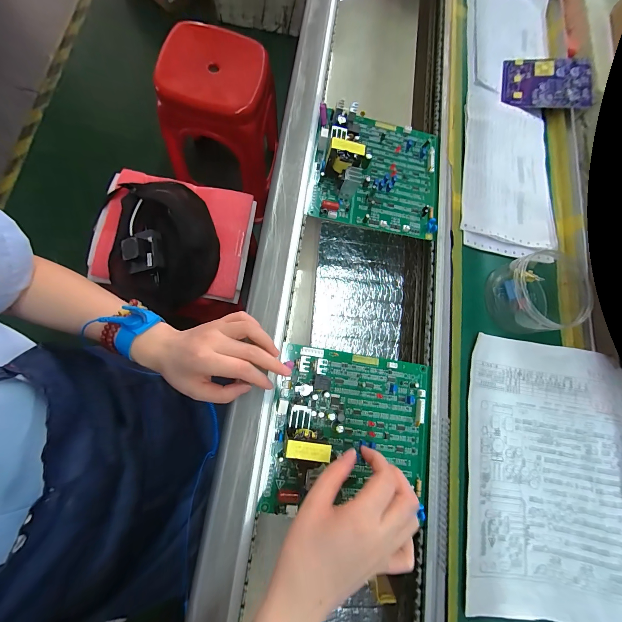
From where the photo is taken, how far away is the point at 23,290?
0.920 ft

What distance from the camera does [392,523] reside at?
20.7 cm

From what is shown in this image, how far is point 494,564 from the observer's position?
0.294 meters

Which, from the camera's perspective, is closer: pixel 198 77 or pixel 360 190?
pixel 360 190

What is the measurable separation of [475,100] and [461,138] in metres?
0.080

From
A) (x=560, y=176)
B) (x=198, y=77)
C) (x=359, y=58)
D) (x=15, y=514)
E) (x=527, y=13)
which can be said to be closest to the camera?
(x=15, y=514)

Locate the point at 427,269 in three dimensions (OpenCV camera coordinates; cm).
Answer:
(16.4, -5.9, 39.0)

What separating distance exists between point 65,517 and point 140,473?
12.6 centimetres

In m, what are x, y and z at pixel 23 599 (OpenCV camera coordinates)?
(-0.189, 0.189, 0.181)

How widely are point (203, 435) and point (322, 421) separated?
21.6 centimetres

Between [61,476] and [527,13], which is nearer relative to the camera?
[61,476]

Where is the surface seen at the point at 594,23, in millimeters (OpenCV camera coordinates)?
(490, -498, 477)

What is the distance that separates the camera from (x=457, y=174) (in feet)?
1.315

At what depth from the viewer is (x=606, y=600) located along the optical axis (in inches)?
11.25

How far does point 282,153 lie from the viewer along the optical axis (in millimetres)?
361

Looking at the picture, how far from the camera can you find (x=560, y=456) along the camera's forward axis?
321 millimetres

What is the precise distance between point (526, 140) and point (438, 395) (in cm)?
42.4

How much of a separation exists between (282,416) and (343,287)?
0.231 m

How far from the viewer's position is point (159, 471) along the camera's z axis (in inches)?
13.72

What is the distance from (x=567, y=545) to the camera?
11.89 inches

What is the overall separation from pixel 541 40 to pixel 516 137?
23.0cm

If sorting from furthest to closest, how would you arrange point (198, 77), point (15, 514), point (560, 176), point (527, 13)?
point (198, 77)
point (527, 13)
point (560, 176)
point (15, 514)
